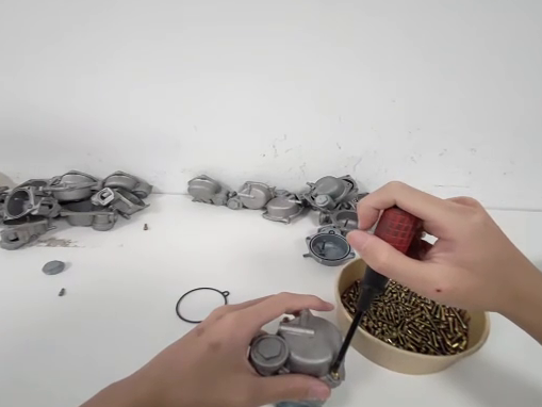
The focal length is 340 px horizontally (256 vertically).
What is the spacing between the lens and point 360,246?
21.5 cm

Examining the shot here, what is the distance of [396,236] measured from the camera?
0.693 feet

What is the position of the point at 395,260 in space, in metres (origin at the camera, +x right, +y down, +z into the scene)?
(0.071, 0.041, 0.201)

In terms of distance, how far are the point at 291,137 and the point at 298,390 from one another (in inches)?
15.86

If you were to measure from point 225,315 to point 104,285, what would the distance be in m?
0.226

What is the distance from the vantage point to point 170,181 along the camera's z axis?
2.026 ft

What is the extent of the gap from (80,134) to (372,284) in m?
0.657

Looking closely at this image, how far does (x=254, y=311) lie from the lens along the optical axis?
0.280 metres

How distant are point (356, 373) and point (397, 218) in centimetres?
23.2

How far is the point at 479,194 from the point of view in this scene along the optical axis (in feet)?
1.963

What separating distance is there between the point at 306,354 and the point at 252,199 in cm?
33.0

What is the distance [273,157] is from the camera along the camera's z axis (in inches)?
21.80

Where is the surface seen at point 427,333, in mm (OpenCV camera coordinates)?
(158, 169, 373)

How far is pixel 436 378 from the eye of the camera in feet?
1.162

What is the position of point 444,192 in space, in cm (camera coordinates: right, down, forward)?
(30.7, -2.6, 59.7)

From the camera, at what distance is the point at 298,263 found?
481mm

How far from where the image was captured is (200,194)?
0.586 metres
